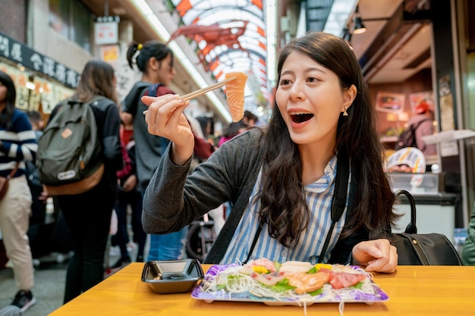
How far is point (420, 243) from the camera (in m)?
1.32
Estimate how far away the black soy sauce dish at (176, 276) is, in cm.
96.6
